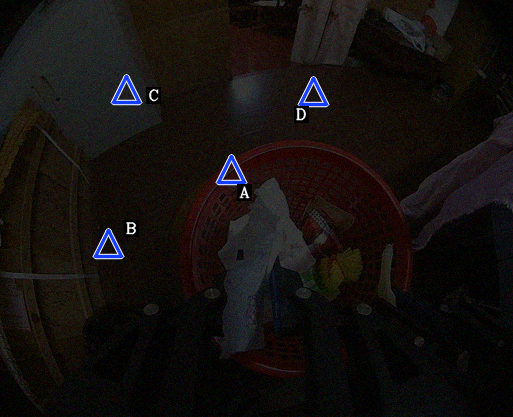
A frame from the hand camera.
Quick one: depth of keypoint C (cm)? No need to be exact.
59 centimeters.
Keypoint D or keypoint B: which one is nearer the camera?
Keypoint B.
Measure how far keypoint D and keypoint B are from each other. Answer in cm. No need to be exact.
138 centimeters.
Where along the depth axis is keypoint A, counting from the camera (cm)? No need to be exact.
16 centimeters.
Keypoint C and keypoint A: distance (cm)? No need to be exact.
83 centimeters.
